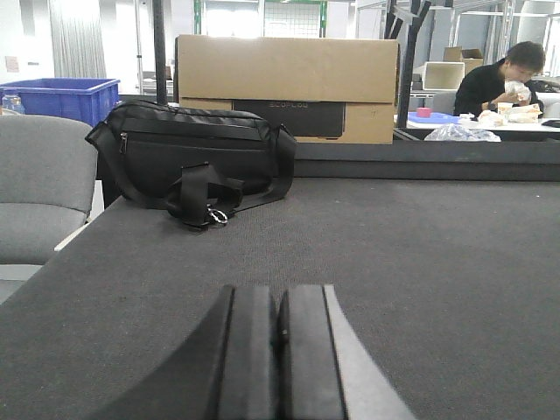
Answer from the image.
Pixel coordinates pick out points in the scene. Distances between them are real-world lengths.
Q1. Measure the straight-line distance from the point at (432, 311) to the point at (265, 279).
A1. 17.6cm

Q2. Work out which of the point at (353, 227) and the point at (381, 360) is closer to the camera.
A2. The point at (381, 360)

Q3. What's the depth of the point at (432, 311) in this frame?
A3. 42.8cm

